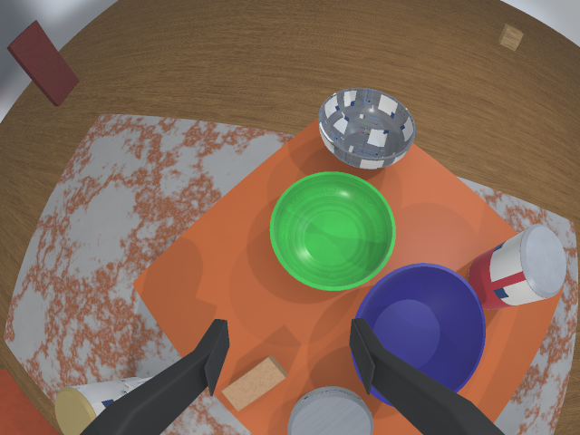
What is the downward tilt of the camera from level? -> About 67 degrees
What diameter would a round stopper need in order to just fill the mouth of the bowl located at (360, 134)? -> About 11.9 cm
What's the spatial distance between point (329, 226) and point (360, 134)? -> About 14.9 cm
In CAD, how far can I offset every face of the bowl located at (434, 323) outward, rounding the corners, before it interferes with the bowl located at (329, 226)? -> About 0.9 cm
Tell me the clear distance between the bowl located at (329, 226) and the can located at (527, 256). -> About 11.3 cm
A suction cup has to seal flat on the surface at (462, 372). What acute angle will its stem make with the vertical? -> About 73 degrees
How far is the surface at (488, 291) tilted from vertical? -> About 0 degrees
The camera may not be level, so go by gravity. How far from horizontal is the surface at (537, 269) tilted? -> About 0 degrees
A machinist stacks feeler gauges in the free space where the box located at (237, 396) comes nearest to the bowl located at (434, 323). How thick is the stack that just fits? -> About 7.0 cm
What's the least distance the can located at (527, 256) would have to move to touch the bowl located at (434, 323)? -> About 2.6 cm
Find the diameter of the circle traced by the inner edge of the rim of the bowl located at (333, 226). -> About 12.5 cm
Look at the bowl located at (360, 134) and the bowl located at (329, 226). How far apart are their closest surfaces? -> About 1.6 cm
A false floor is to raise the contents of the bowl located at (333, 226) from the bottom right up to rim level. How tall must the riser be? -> About 3.9 cm
